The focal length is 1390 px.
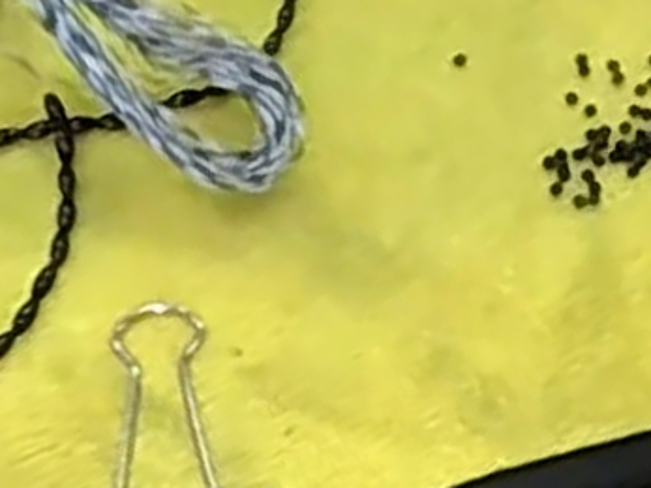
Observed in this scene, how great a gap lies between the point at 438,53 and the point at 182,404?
0.096 m

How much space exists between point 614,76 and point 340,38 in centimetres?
6.2

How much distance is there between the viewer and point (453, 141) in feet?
0.973

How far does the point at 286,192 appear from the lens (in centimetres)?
29.3

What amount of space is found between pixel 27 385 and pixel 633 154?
13.3cm

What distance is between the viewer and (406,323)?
27.8cm

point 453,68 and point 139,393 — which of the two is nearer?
point 139,393

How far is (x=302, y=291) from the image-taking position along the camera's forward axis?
0.928ft

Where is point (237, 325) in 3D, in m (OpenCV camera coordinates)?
(-0.017, 0.016, 0.280)

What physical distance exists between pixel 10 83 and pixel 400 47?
0.086 metres

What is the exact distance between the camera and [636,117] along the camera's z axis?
297 millimetres

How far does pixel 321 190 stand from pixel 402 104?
0.091ft

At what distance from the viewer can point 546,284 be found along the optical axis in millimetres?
280

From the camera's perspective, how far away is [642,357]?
0.273 m

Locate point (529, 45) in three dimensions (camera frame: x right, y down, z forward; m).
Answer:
(0.046, -0.044, 0.308)

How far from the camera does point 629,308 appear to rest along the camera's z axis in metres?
0.277

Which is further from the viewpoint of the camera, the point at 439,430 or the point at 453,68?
the point at 453,68

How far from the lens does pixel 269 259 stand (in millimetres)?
286

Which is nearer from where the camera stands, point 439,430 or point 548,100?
point 439,430

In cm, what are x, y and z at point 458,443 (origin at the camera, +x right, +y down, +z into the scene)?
(2.5, 3.8, 26.7)

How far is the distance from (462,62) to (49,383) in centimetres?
11.1
